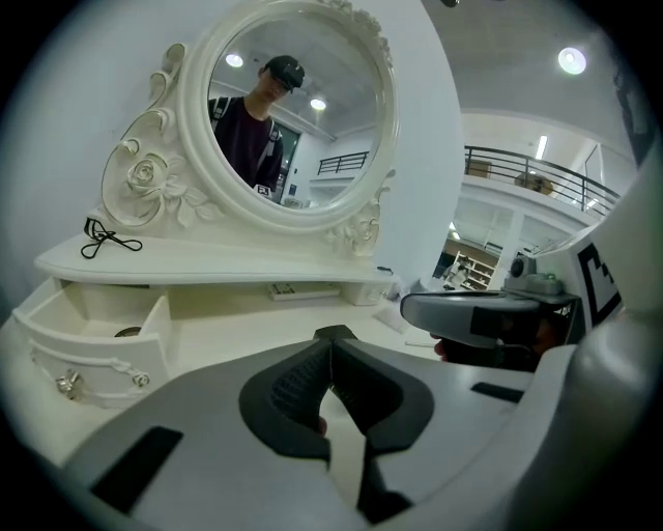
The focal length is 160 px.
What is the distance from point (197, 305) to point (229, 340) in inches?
3.72

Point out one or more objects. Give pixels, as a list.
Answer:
- open drawer [94, 342]

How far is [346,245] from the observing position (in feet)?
1.50

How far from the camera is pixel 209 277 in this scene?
6.16 inches

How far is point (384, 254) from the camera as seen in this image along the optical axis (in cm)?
62.7

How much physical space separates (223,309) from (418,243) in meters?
0.96

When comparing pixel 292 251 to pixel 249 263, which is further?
pixel 292 251

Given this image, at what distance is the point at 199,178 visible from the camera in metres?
0.19

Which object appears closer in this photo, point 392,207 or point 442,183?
point 392,207

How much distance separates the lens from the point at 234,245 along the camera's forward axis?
272 mm

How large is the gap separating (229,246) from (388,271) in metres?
0.44

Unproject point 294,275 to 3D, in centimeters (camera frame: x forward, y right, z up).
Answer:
(24.6, -5.6, -1.9)

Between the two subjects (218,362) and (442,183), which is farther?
(442,183)

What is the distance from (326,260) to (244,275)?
0.813ft

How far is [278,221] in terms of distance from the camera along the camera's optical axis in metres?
0.29

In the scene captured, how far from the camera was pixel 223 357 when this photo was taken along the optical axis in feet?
0.51

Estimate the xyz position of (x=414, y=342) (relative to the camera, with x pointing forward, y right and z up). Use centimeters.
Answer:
(30.3, 18.9, -17.6)

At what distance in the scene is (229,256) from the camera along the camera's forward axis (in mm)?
229
